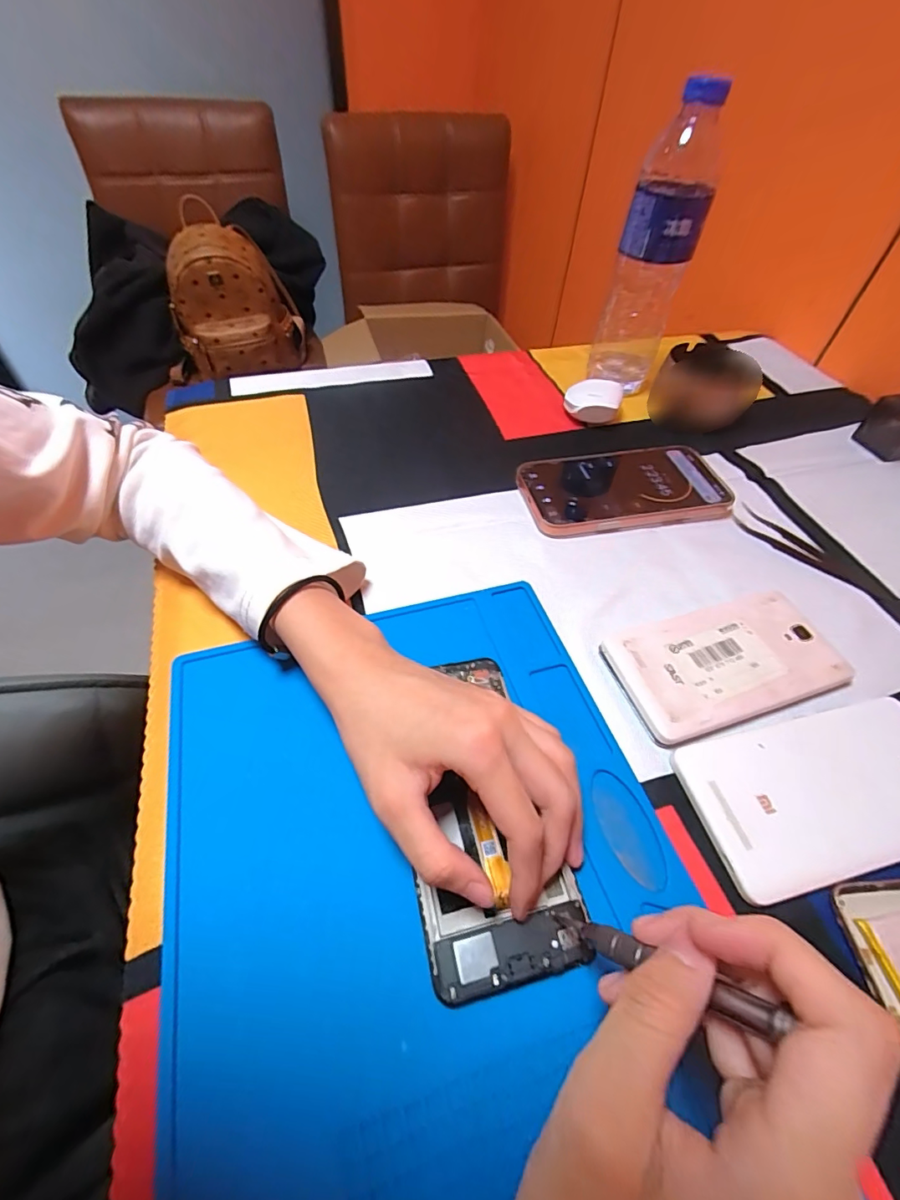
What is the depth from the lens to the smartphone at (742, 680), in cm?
29.7
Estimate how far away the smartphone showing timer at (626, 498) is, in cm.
40.1
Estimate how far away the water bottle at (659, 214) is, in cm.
44.5
